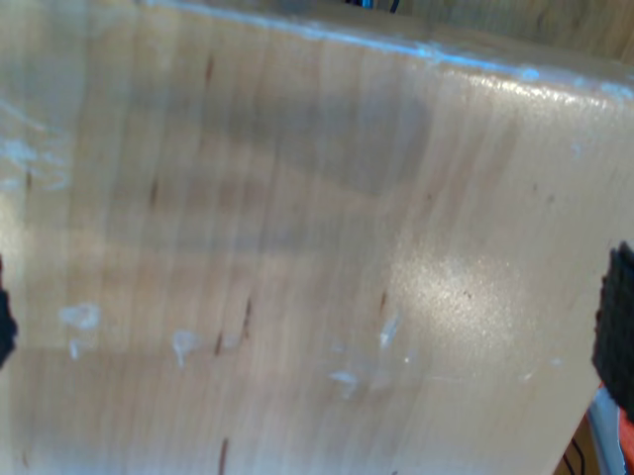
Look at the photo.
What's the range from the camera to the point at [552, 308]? roughly 16.2 centimetres
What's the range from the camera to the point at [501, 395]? roughly 17.4 centimetres
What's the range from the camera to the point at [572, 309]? roughly 16.3 centimetres
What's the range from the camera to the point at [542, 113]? roughly 13.5 centimetres
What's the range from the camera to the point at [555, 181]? roughly 14.4 centimetres
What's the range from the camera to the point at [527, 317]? roughly 16.2 centimetres
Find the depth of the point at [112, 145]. roughly 12.3 centimetres
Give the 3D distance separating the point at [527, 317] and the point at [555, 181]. roughly 3.9 centimetres
